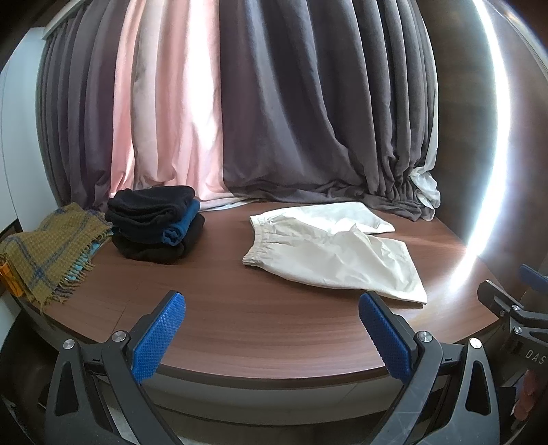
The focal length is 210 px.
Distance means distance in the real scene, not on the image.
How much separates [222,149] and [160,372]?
0.680 meters

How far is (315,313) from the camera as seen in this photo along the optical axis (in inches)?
13.59

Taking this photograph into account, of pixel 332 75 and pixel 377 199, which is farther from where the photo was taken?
pixel 377 199

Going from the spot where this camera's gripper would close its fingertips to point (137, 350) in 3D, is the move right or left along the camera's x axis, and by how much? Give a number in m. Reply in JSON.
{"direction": "left", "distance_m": 0.051}

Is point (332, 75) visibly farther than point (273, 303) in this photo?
Yes

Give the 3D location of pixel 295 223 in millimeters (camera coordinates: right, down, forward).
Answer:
(58, -21, 573)

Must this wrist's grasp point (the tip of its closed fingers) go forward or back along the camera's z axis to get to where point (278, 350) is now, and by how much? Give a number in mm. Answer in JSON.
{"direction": "forward", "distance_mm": 156}

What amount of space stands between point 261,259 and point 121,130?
2.291 ft

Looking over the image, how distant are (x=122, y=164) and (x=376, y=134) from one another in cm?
93.1

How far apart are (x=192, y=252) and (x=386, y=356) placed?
512 mm

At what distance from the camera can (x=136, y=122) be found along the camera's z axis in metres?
0.498

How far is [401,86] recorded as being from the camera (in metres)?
0.456

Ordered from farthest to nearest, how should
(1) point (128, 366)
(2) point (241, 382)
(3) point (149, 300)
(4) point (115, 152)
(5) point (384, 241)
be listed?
(4) point (115, 152)
(5) point (384, 241)
(3) point (149, 300)
(2) point (241, 382)
(1) point (128, 366)

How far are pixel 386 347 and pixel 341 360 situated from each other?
0.247 m

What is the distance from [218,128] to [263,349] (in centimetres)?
66.1

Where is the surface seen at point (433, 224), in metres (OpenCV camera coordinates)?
(0.576, -0.025, 0.596)

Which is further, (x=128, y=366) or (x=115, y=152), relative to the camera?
(x=115, y=152)

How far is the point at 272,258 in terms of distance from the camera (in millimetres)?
464

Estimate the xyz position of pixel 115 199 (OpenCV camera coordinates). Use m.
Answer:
(-0.453, -0.091, 0.465)

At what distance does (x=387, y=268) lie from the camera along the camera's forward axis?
0.421 metres

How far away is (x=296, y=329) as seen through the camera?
32.0 centimetres

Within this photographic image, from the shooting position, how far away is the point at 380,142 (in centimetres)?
56.8

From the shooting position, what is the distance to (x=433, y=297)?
1.101 feet

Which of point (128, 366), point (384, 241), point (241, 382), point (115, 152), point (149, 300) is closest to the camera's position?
point (128, 366)

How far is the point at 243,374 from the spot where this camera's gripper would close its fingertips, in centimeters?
21.6

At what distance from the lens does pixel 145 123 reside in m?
0.512

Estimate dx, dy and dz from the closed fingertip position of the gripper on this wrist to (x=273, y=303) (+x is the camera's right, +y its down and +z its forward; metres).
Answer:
(-0.001, 0.101, 0.241)
